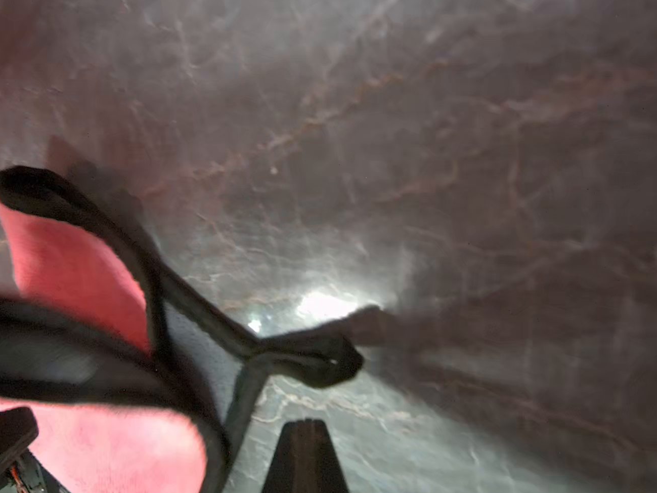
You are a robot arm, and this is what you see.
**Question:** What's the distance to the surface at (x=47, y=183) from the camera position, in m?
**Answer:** 0.159

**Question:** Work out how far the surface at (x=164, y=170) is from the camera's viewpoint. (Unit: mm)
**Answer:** 136

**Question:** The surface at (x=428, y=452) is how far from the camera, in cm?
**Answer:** 10.9

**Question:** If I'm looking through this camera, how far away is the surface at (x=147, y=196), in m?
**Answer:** 0.146

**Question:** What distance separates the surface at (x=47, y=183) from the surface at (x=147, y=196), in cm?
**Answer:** 6.2

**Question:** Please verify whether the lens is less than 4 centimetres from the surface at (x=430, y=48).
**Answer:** nope

